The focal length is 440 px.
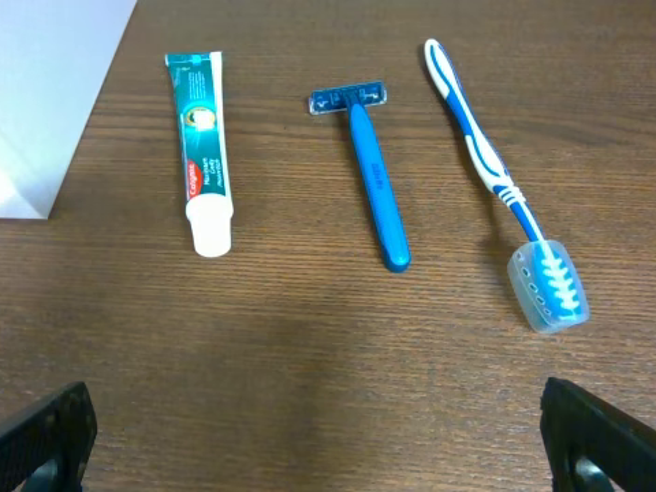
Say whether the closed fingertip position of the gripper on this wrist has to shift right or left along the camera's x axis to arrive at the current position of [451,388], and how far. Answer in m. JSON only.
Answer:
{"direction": "right", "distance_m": 0.055}

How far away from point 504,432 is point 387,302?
68 mm

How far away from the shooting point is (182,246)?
0.21m

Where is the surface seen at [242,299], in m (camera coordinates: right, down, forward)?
(-0.039, 0.024, 0.199)

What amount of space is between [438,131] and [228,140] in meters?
0.12

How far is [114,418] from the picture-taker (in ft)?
0.57

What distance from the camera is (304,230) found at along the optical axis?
0.22 metres

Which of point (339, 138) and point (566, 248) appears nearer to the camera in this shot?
point (566, 248)

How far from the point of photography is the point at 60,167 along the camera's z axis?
0.23 metres

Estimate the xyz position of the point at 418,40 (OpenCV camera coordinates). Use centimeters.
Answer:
(5.8, -13.2, 28.7)

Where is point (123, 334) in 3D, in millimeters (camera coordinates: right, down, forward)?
(-90, 39, 192)

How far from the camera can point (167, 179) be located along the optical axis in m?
0.23

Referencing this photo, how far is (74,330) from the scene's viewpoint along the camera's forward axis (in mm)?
192

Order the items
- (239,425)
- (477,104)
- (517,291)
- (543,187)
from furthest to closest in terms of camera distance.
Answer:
(477,104), (543,187), (517,291), (239,425)

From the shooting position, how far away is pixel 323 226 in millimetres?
218

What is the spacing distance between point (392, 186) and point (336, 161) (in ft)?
0.11

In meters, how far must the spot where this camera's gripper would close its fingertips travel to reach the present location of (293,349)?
0.10

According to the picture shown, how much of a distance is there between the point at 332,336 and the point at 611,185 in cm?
16.2

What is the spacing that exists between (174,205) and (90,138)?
74 millimetres

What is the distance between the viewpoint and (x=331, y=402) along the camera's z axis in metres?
0.18

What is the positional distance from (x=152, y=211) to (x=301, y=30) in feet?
0.53

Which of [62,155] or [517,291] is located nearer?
[517,291]

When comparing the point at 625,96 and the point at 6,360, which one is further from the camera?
the point at 625,96

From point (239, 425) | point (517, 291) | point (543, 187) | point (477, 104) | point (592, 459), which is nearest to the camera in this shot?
point (592, 459)

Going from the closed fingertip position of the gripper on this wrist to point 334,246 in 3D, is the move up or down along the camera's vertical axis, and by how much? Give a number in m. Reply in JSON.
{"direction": "up", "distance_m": 0.034}

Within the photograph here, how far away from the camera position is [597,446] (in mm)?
79

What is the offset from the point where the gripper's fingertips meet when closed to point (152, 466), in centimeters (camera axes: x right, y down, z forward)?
(-6.2, 5.0, 7.1)
